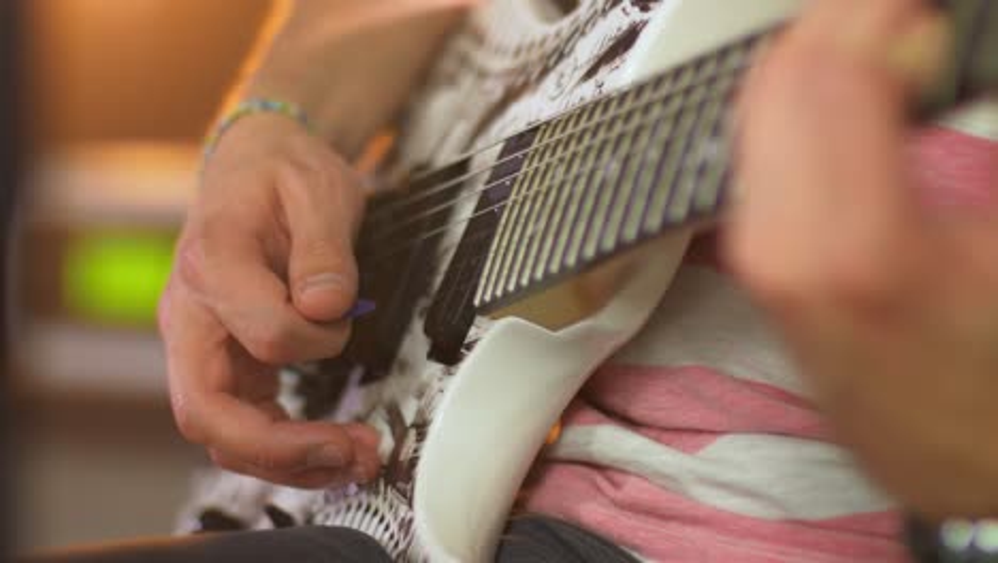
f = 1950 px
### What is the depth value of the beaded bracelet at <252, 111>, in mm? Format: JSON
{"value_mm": 1379}

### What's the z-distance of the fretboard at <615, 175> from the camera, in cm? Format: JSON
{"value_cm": 96.0}

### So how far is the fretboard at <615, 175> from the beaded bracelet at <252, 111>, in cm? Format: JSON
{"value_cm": 48.4}

